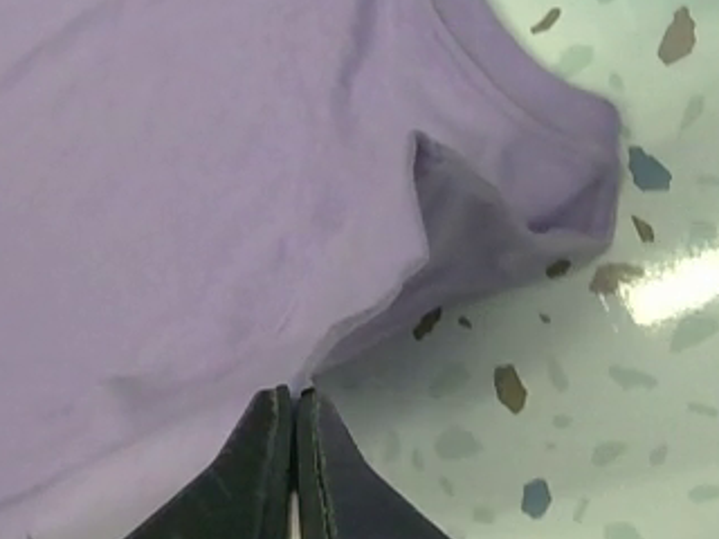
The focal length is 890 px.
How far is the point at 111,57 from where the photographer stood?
0.493 m

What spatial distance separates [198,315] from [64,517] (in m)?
0.143

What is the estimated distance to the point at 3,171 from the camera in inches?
20.60

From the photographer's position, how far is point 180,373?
0.448m

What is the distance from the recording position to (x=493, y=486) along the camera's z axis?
0.371m

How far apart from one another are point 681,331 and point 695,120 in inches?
3.21

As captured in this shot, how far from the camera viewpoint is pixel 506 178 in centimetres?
38.1

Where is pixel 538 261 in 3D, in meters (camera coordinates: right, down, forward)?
(0.073, -0.003, 0.371)

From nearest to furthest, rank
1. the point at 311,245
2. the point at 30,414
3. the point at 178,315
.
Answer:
the point at 311,245 → the point at 178,315 → the point at 30,414

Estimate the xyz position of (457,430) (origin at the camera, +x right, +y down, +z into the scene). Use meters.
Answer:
(0.041, 0.069, 0.380)

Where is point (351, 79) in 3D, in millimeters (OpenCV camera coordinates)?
(-4, -89, 421)

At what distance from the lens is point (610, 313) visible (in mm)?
357

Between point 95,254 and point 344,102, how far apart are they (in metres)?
0.168

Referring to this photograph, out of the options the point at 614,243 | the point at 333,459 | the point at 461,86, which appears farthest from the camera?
the point at 461,86

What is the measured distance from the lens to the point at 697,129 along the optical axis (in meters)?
0.350

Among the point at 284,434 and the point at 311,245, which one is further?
the point at 311,245

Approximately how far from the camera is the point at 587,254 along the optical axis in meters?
0.364

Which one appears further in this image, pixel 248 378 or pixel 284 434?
pixel 248 378

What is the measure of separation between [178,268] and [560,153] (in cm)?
20.1

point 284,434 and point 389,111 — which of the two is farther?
point 389,111

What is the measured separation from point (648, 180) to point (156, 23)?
0.900 feet

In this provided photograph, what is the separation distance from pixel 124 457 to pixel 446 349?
0.190 m

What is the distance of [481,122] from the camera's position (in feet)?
1.275
